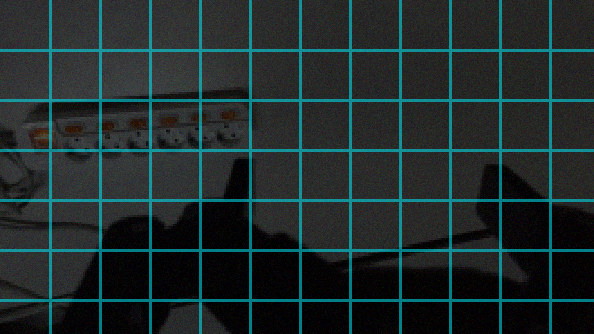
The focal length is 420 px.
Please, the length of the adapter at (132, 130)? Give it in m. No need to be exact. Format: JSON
{"answer_m": 0.32}
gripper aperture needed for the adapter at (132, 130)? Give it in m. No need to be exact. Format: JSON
{"answer_m": 0.09}
